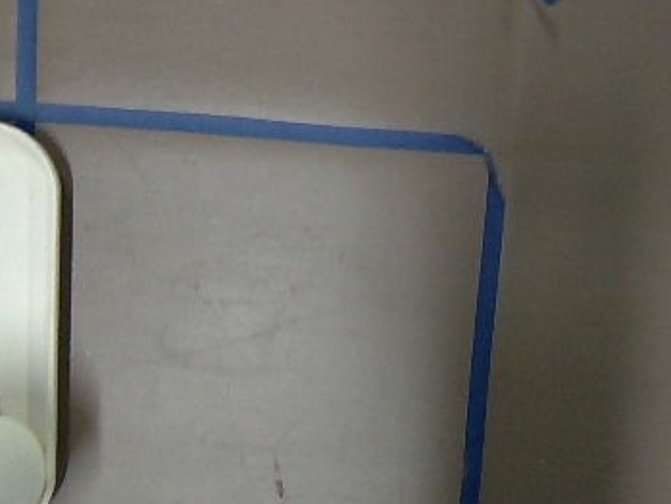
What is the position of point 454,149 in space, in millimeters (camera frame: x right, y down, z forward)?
(61, -53, 450)

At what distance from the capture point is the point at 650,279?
1.486 ft

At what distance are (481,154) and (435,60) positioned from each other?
53 mm

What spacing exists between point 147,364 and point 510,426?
0.20 m

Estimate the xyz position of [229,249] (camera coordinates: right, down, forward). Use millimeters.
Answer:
(-54, -2, 470)

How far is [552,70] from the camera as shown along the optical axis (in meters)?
0.44

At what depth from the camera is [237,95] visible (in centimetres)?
45.5

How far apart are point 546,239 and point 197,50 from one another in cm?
20.2

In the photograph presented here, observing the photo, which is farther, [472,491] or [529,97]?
[472,491]

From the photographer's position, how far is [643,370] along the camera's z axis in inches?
18.18

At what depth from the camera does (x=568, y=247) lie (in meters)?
0.45

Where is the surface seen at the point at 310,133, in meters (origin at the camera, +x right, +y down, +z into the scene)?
(-0.012, -0.060, 0.455)

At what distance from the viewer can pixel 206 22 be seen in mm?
450

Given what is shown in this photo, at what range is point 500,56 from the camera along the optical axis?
0.44m

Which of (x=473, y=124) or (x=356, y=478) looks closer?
(x=473, y=124)

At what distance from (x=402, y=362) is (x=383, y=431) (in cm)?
4.0

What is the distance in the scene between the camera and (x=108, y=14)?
0.45 metres

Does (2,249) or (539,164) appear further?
(2,249)

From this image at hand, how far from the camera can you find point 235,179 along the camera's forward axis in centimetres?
46.3

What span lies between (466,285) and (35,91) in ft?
0.79

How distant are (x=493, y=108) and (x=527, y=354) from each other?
13.1 cm
